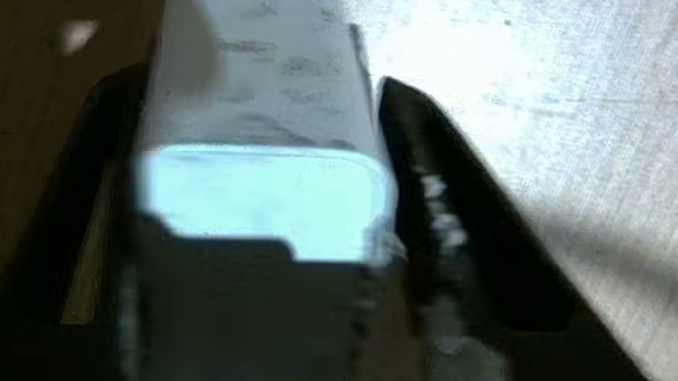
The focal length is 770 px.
The direct distance between point (x=270, y=169) and the adapter seen at (x=257, y=53) works out to 20 mm.
In this image, the depth of the adapter seen at (x=257, y=53) is roughly 99 mm.
Between point (x=373, y=15) and point (x=337, y=212), the one more in the foreground is point (x=337, y=212).
